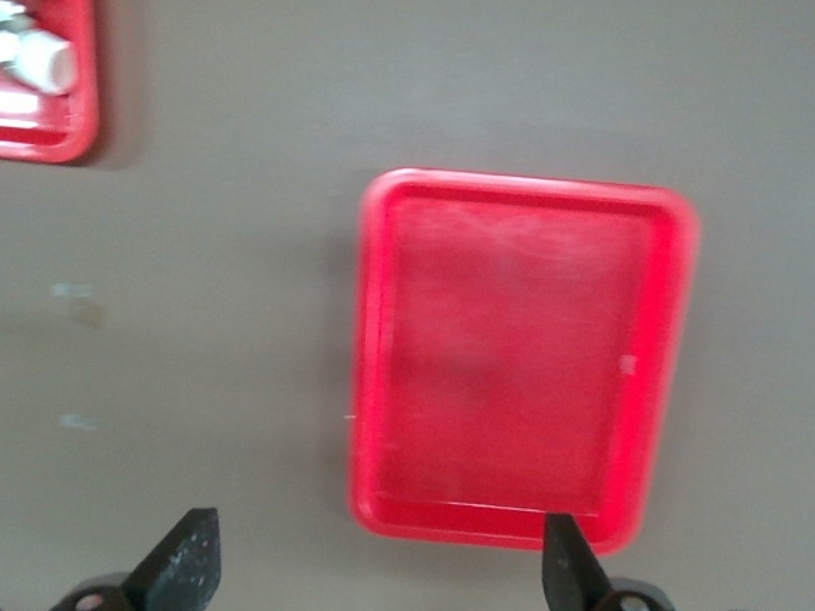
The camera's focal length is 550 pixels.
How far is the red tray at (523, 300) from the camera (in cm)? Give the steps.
True size ≈ 32.8 cm
Opposite edges: (505, 545), (533, 179)
Size in pixels = sqrt((533 - 505)^2 + (545 - 179)^2) = 367 px
Depth = focal length * true size / size in pixels = 550 * 32.8 / 367 = 49.2 cm
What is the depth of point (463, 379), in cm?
50.6
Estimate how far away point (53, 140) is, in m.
0.454
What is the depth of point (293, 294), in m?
0.495
